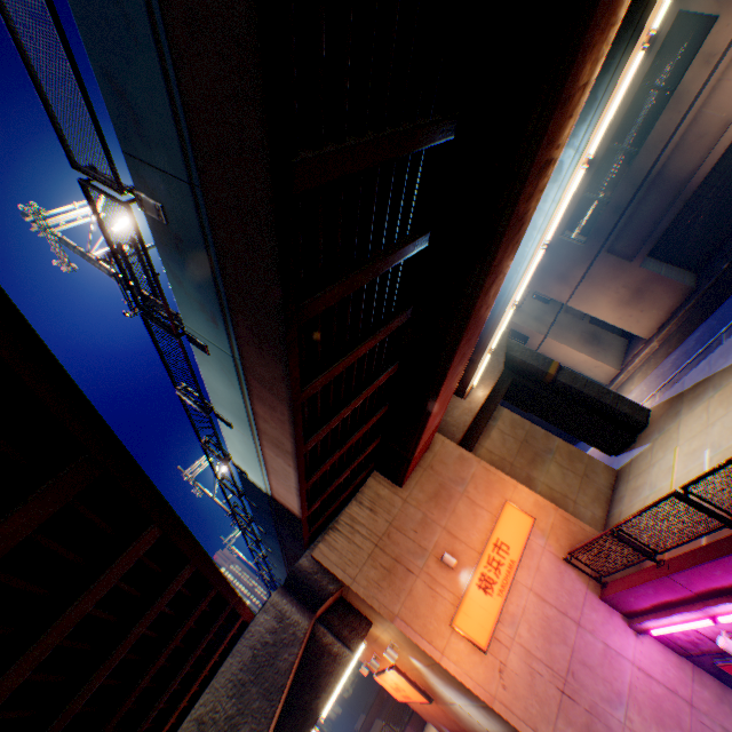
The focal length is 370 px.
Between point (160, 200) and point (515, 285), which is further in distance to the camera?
point (515, 285)

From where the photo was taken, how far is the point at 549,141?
17.2 feet

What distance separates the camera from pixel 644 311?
80.9 ft

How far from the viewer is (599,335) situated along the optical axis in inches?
1195

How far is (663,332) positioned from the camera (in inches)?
909

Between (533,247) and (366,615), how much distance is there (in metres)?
12.7

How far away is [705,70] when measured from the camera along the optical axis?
1731 cm

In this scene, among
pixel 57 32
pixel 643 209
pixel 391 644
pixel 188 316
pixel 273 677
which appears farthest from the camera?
pixel 643 209

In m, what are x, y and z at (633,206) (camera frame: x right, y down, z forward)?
(15.89, -9.50, 21.78)

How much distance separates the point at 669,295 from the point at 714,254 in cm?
314

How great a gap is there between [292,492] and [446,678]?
7.36 m

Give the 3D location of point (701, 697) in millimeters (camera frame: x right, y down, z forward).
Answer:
(9093, 8969, 9914)

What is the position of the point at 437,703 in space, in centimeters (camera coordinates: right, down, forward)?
(268, 1267, 1372)

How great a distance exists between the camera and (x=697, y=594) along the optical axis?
8859 mm

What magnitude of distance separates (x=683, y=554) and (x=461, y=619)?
231 inches

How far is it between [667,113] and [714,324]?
1110cm

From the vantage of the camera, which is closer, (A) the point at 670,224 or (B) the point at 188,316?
(B) the point at 188,316

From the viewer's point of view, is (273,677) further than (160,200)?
Yes

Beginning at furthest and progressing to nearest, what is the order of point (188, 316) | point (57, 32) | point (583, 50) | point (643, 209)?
point (643, 209) > point (188, 316) > point (583, 50) > point (57, 32)

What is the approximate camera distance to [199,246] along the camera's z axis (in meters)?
4.70

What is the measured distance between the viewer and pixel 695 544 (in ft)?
33.3

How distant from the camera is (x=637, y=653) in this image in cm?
1043

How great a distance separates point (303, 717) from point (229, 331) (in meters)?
11.3
